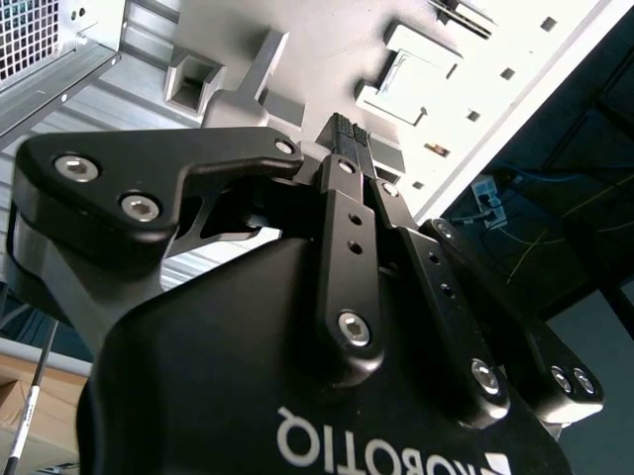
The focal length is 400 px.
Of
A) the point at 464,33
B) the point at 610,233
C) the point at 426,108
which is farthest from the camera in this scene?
the point at 610,233

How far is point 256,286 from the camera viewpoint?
0.260 ft

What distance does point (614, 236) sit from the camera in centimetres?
142.4

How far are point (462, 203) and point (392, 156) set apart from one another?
1145mm

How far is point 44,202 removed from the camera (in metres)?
0.071

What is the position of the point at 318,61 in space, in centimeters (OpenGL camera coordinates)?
(0.3, 13.4, -30.1)

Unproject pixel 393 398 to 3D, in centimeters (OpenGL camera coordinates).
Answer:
(1.5, -3.1, -7.4)

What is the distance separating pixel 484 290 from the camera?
0.112 metres

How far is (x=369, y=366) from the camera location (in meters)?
0.068

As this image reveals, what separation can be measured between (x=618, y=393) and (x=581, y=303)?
377 mm

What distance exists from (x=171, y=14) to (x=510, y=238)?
1.442 meters

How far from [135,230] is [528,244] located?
5.341 feet

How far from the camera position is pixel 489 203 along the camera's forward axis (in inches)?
53.52

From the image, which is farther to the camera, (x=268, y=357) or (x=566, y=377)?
(x=566, y=377)

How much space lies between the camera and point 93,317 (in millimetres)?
70

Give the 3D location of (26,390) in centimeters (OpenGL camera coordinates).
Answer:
(-69.1, -37.0, -92.9)

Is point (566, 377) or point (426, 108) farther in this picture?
point (426, 108)

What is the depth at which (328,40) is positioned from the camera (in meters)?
0.290

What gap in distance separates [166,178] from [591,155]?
146.2cm

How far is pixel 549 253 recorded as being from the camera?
1487mm

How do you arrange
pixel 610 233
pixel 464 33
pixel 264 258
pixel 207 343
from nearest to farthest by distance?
pixel 207 343
pixel 264 258
pixel 464 33
pixel 610 233

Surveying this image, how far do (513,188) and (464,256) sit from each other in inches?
52.98
